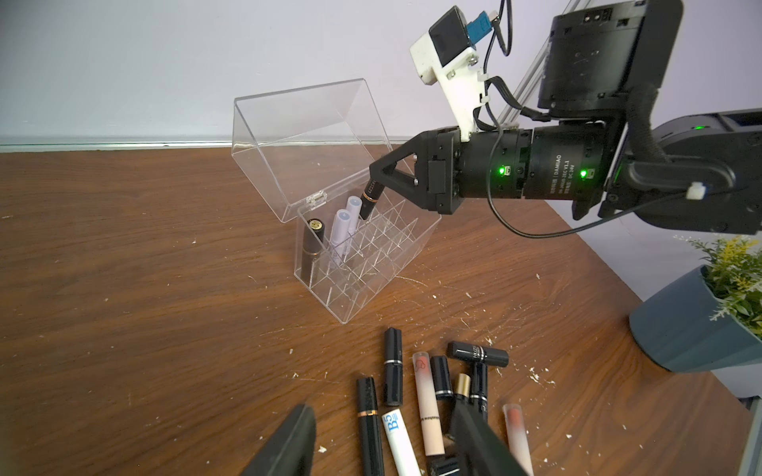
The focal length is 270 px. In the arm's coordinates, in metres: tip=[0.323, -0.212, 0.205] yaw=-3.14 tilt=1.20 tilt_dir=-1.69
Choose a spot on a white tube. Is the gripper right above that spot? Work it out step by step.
White tube: pixel (403, 453)
Going straight down, the gripper lands at: (317, 466)
Offset right in the image ≈ 0.073 m
Offset up in the image ≈ 0.010 m
Image right, in the arm's axes = (cos(yaw), sin(yaw)) = (cos(-3.14), sin(-3.14)) = (-1.000, -0.002)
Image up, in the arm's axes = (-sin(yaw), cos(yaw)) = (0.002, -1.000)
Move = offset right × image right + offset up × image up = 0.073 × (-1.000, -0.002) + 0.010 × (0.002, -1.000) = (-0.073, -0.010) m
New position = tip + move = (0.323, -0.212) + (-0.073, -0.010) = (0.250, -0.222) m
Length of the move = √((-0.073)² + (-0.010)²) = 0.074 m
Lined up (within 0.02 m)? 0.074 ≥ 0.02, so no
